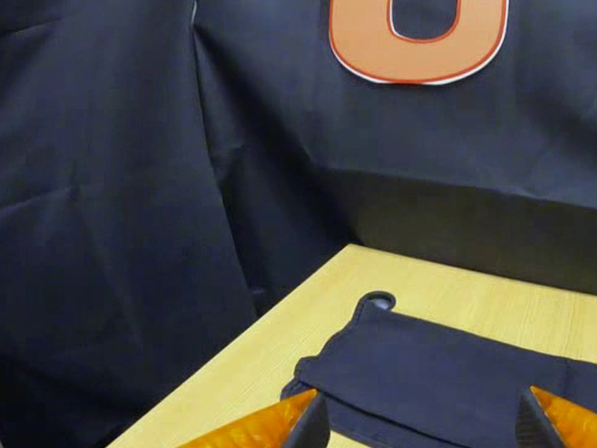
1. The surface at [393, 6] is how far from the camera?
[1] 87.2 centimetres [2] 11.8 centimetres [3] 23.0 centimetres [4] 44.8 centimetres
4
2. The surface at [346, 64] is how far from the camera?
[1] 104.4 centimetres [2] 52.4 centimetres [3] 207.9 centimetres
2
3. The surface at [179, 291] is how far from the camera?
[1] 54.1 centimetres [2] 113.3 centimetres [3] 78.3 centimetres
3
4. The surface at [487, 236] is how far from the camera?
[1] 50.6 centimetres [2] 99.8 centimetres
1
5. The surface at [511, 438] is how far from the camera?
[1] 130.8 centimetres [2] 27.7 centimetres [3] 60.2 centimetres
2
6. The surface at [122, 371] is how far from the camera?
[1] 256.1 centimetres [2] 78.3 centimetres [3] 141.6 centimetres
2
